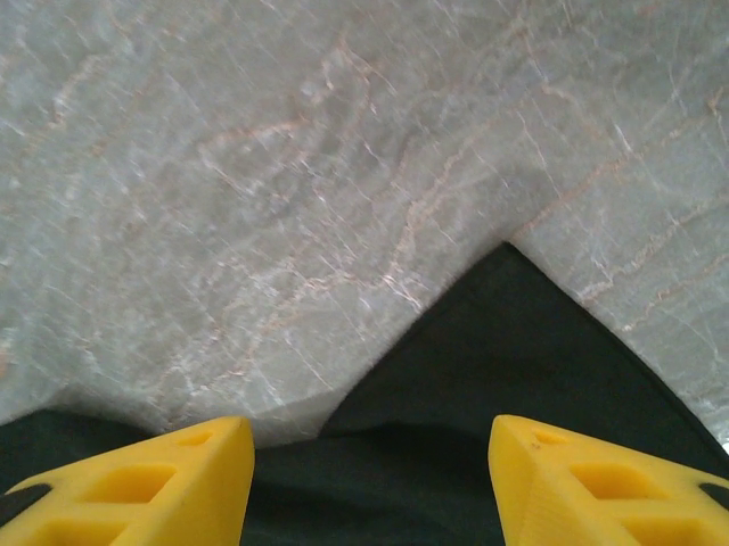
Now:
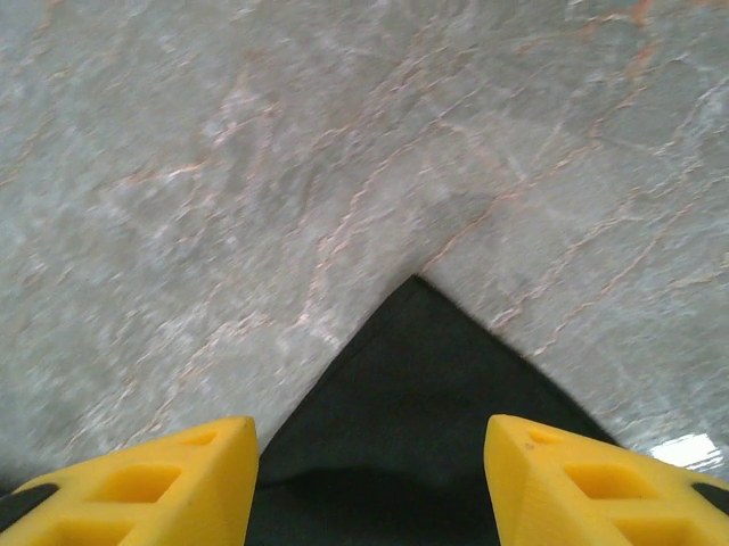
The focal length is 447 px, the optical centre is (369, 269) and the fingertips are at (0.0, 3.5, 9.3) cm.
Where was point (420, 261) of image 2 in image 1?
[511, 228]
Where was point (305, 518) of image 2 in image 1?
[378, 468]
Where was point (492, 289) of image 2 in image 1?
[585, 261]
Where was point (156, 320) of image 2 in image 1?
[245, 271]
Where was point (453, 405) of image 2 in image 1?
[534, 374]
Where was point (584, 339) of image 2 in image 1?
[679, 318]
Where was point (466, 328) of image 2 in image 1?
[553, 299]
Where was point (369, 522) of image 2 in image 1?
[442, 477]
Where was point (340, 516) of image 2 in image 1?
[412, 469]
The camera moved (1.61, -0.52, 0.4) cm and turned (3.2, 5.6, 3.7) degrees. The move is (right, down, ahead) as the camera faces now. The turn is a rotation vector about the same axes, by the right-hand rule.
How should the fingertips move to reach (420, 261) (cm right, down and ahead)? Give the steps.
Same point in image 1: (511, 228)
Lens distortion: small
Without the rotation = (511, 228) rotated by (-3.2, -5.6, -3.7) degrees = (462, 246)
Shift in x = 462 - 420 = 42 px
Pixels from centre = 462 - 369 = 93 px
Depth = (focal length * move right - pixels from centre * move ahead) / shift = (447 * 1.61 - 93 * 0.4) / 42 = (719.67 - 37.2) / 42 = 682.47 / 42 = 16.2 cm
Right of the camera = (x - centre x) * depth / focal length = (420 - 369) * 16.2 / 447 = 1.8 cm
Down from the camera = (y - centre y) * depth / focal length = (261 - 269) * 16.2 / 447 = -0.3 cm
From the fingertips = (right, down, depth) - fingertips = (1.8, -0.3, 16.2) - (0.0, 3.5, 9.3) = (1.8, -3.8, 6.9) cm
Would closing now pinch that exact spot? no
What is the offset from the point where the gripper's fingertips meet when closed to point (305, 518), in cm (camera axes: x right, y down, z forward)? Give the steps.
Same point in image 1: (378, 468)
Lens distortion: small
Without the rotation = (378, 468) rotated by (-3.2, -5.6, -3.7) degrees = (348, 499)
Shift in x = 348 - 305 = 43 px
Pixels from centre = 348 - 369 = -21 px
Depth = (focal length * move right - pixels from centre * move ahead) / shift = (447 * 1.61 - (-21) * 0.4) / 43 = (719.67 - (-8.4)) / 43 = 728.07 / 43 = 16.9 cm
Right of the camera = (x - centre x) * depth / focal length = (305 - 369) * 16.9 / 447 = -2.4 cm
Down from the camera = (y - centre y) * depth / focal length = (518 - 269) * 16.9 / 447 = 9.4 cm
From the fingertips = (right, down, depth) - fingertips = (-2.4, 9.4, 16.9) - (0.0, 3.5, 9.3) = (-2.4, 5.9, 7.6) cm
Would closing now pinch that exact spot? no
